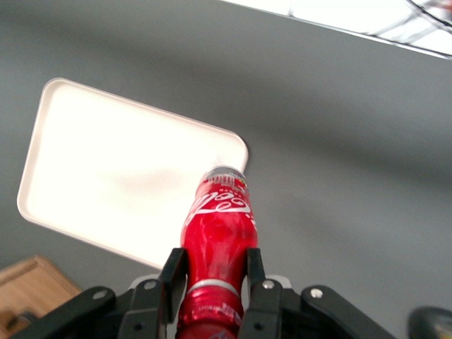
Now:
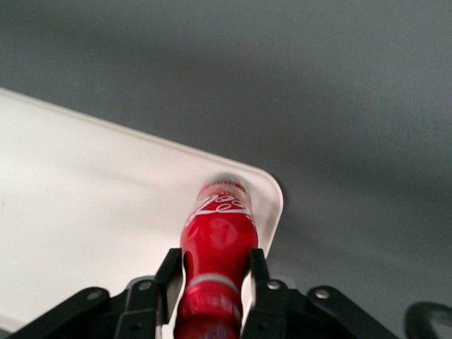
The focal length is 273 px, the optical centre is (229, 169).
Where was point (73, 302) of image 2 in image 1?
on the gripper
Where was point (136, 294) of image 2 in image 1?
on the gripper
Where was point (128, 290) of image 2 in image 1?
on the gripper
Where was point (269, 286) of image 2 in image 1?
on the gripper
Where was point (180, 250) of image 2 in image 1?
on the gripper
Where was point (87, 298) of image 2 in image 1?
on the gripper
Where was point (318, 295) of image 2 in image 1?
on the gripper
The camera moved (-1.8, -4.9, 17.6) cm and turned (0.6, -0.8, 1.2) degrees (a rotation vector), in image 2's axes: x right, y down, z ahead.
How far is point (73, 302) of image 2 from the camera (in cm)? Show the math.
Same point in image 1: it moves with the camera, so can't triangulate
Depth by eye ≈ 9.9 cm
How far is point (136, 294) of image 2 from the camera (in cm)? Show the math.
Same point in image 1: it moves with the camera, so can't triangulate
Depth by eye ≈ 10.4 cm
